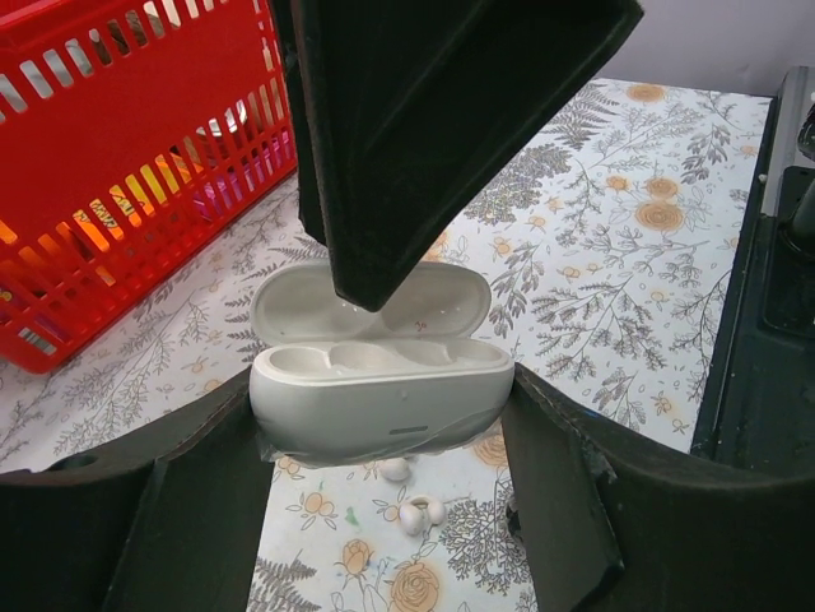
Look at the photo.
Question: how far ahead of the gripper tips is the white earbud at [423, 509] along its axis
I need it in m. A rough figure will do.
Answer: 0.02 m

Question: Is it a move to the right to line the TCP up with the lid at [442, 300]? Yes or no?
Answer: Yes

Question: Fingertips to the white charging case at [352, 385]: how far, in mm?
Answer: 45 mm

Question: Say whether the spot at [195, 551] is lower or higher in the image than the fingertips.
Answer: Lower

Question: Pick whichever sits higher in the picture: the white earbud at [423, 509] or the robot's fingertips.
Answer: The robot's fingertips

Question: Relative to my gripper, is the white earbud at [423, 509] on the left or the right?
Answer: Right

